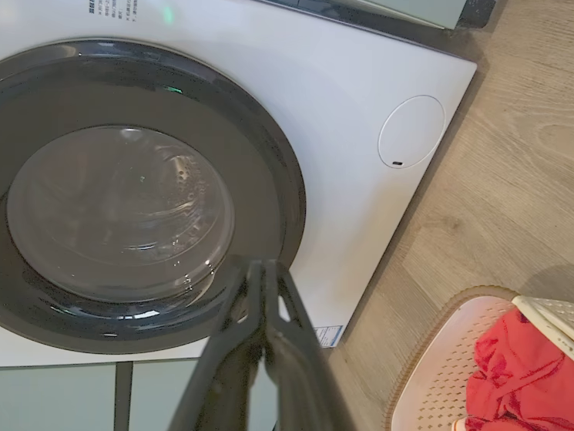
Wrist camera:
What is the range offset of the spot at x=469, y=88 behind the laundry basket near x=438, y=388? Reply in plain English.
Depth difference is 11.0 centimeters.

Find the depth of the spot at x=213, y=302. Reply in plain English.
I'd say 62.9 centimeters.

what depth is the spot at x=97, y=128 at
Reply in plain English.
Roughly 44.2 centimeters from the viewpoint.

